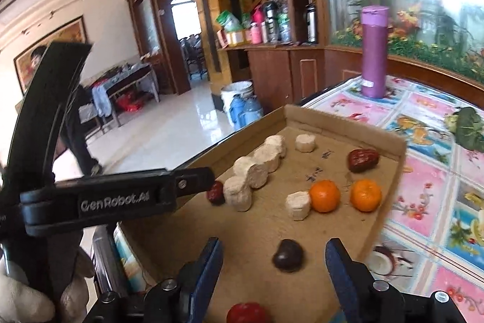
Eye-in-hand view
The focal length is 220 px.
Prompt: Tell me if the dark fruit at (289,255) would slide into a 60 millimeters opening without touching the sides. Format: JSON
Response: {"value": true}

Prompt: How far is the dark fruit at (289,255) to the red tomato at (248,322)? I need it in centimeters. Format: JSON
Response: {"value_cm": 6.1}

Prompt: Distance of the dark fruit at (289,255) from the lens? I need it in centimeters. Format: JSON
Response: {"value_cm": 16.4}

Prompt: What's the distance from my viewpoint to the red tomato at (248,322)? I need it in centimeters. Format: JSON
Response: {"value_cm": 12.4}

